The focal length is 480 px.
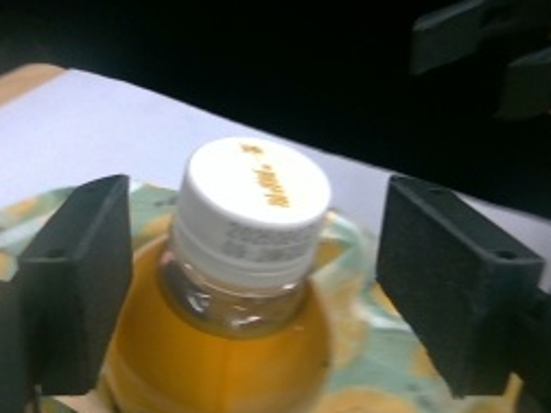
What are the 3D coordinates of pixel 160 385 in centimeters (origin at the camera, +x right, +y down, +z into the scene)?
(-2.6, 4.0, 10.2)

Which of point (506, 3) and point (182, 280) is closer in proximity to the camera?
point (182, 280)

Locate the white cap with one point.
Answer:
(259, 186)

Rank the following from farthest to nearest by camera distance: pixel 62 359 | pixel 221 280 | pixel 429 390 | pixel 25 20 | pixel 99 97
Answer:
pixel 25 20 > pixel 99 97 > pixel 429 390 > pixel 221 280 > pixel 62 359

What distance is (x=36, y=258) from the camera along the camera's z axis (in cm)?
7.1

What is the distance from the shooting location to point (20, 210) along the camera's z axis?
10.01 inches

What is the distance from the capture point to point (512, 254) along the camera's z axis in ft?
0.263

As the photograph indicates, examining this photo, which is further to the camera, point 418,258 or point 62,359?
point 418,258

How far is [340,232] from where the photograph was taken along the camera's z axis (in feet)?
0.708

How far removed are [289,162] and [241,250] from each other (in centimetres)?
2.1

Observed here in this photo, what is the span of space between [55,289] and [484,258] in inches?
2.69

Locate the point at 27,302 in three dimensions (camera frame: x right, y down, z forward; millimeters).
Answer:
(-40, 15, 71)

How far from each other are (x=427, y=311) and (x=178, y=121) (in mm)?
378

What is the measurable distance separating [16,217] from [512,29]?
27.8 cm

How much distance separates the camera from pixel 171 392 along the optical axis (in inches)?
3.97

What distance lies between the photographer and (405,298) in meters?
0.101

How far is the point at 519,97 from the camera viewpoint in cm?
19.4

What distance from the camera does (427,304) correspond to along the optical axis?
3.70 inches
